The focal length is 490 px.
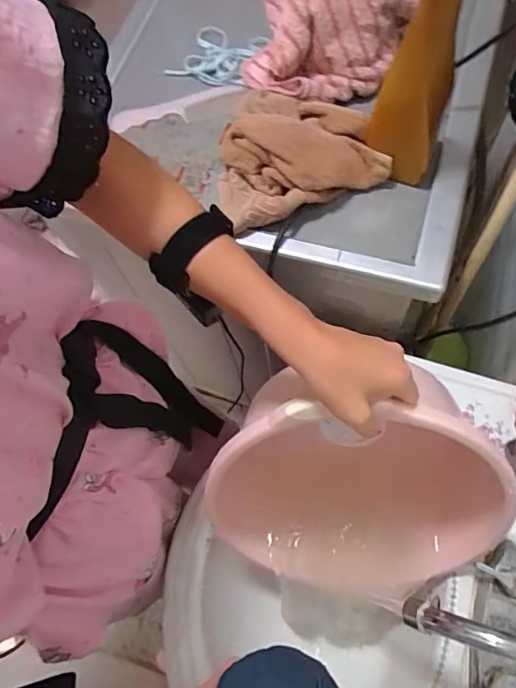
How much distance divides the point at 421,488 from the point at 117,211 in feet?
1.62

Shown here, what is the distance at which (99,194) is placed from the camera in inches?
14.76

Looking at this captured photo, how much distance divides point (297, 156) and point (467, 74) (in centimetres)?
25.2

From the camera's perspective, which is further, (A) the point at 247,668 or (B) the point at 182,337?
(B) the point at 182,337

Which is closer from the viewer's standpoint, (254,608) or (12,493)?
(12,493)

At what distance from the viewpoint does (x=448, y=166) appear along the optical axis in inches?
25.09

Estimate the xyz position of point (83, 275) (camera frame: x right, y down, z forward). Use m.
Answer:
(-0.133, -0.052, 0.383)

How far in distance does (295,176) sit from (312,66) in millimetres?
207

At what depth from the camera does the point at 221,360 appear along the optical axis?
40.42 inches

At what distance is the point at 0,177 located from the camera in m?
0.30

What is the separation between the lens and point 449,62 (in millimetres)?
516

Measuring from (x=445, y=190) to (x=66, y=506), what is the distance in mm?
558

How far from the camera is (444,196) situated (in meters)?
0.62

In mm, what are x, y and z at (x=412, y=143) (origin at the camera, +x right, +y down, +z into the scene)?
(194, -251, 614)

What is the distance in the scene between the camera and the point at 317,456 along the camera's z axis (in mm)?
675

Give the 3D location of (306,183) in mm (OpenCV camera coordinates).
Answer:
(60, -195, 602)

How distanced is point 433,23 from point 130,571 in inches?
24.20

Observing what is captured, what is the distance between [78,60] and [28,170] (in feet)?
0.23

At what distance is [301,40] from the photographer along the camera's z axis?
2.112 feet

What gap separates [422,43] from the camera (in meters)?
0.52

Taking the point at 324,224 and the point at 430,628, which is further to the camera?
the point at 324,224

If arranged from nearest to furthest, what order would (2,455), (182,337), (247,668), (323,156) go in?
(2,455) → (247,668) → (323,156) → (182,337)

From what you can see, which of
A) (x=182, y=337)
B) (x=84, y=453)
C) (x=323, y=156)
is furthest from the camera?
(x=182, y=337)
